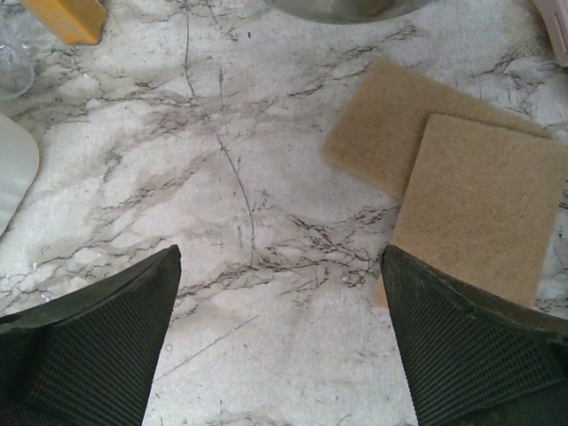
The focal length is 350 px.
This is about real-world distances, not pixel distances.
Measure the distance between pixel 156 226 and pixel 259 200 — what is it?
9.1 centimetres

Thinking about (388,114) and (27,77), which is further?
(27,77)

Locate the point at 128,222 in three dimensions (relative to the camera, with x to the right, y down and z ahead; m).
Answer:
(-0.135, 0.006, 0.298)

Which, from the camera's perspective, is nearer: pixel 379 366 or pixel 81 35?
pixel 379 366

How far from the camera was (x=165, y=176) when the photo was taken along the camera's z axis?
0.30 metres

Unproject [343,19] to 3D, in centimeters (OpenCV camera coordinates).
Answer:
(4.6, -15.9, 28.2)

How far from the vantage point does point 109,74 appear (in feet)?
1.10

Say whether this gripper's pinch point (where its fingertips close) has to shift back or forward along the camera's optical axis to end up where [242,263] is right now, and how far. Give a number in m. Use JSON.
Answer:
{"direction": "forward", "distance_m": 0.127}

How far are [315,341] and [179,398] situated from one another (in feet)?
0.36

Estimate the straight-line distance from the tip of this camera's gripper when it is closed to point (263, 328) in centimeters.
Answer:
13.2

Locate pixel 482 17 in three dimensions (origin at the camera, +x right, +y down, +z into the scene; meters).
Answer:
(0.167, -0.168, 0.293)

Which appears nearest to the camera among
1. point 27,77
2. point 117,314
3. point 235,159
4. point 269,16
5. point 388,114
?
point 117,314

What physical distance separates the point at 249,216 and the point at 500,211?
18.3 centimetres

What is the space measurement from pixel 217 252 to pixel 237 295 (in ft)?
0.12

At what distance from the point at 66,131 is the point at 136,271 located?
28.7 centimetres

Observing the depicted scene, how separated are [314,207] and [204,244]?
0.09 m

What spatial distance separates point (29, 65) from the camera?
0.35 m

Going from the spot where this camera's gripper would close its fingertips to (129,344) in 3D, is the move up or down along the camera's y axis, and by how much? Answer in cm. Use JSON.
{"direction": "down", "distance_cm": 1.9}

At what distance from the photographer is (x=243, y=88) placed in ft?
1.02

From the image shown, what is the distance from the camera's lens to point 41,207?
1.030ft

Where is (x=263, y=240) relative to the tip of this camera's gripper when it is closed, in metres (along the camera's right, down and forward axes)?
(-0.012, 0.002, 0.129)

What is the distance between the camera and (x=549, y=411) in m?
0.06

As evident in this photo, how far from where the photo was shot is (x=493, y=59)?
0.28m

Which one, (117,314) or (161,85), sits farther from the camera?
(161,85)

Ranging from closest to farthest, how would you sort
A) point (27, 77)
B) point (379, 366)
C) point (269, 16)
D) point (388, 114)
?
point (379, 366) → point (388, 114) → point (269, 16) → point (27, 77)

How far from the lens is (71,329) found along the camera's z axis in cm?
7.3

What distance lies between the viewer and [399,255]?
131 millimetres
